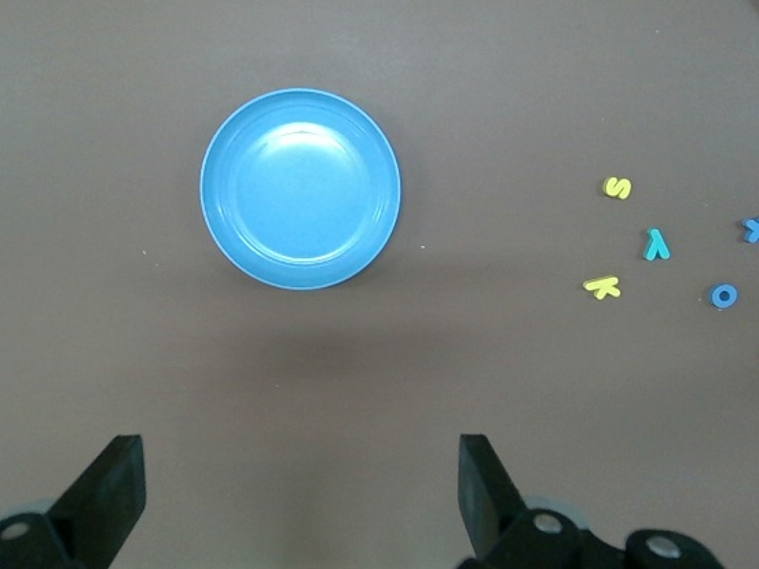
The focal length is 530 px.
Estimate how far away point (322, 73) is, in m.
0.528
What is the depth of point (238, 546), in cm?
62.0
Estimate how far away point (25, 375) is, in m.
0.592
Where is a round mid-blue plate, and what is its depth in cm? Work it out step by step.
Pixel: (300, 173)
Opposite edges: (300, 88), (300, 289)
Size in the image = 289 - 88 = 201 px
True size ≈ 19.7 cm
Depth = focal length × true size / size in the image = 530 × 19.7 / 201 = 51.9 cm
